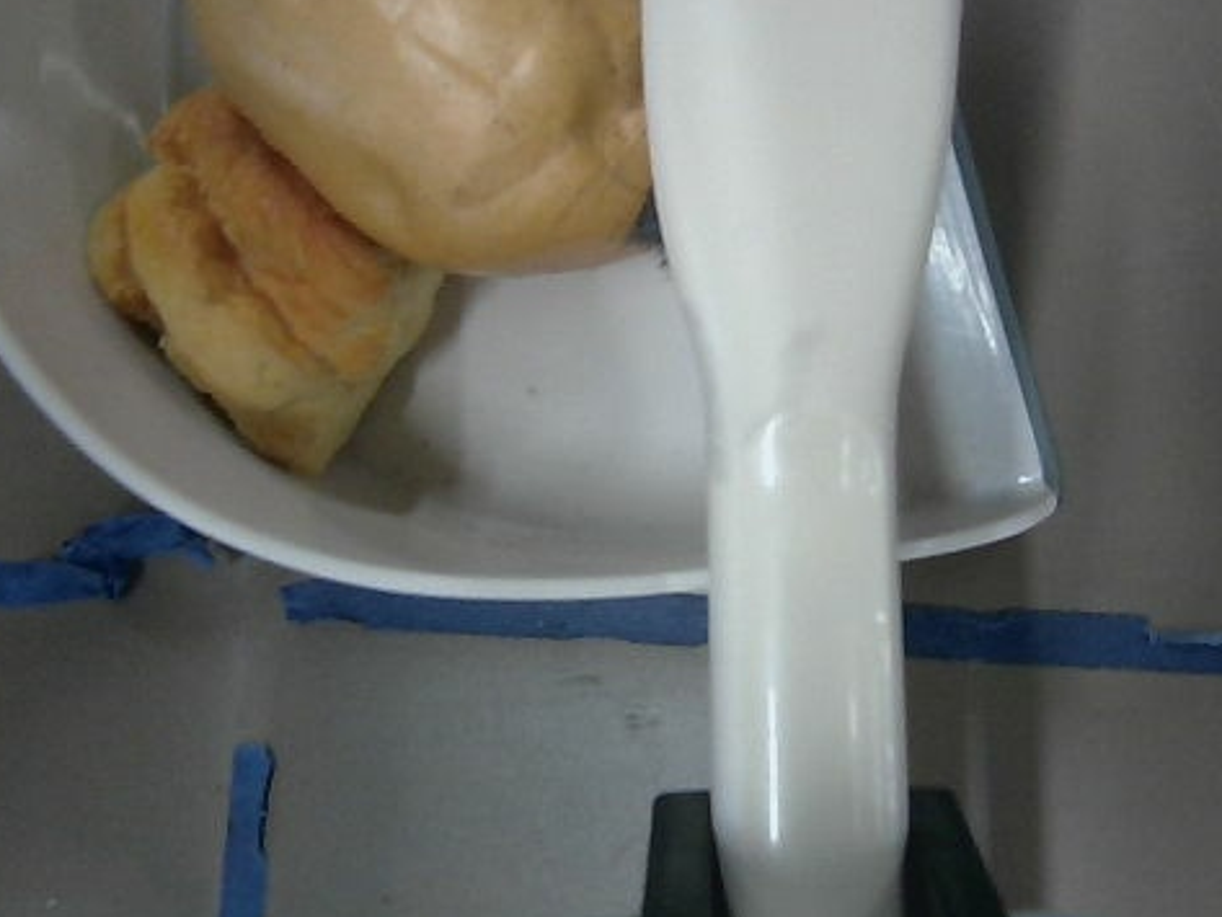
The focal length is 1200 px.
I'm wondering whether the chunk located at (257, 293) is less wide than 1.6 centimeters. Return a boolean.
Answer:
False
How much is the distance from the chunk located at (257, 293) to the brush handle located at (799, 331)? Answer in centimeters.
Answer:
Approximately 11.2 centimeters.
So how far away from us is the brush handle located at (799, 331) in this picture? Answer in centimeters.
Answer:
It's roughly 14.5 centimeters from the lens.
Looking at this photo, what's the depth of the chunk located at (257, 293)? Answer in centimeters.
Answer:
21.0 centimeters from the camera.
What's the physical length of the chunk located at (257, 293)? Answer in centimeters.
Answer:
It comes to about 5.7 centimeters.
